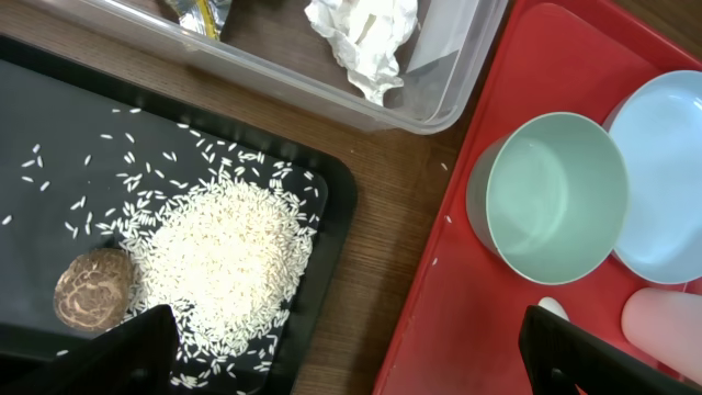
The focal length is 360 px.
Give the two-axis move, ignoring depth, that centers the gripper on the black tray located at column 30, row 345. A rough figure will do. Adjust 19 centimetres to the left and 10 centimetres down.
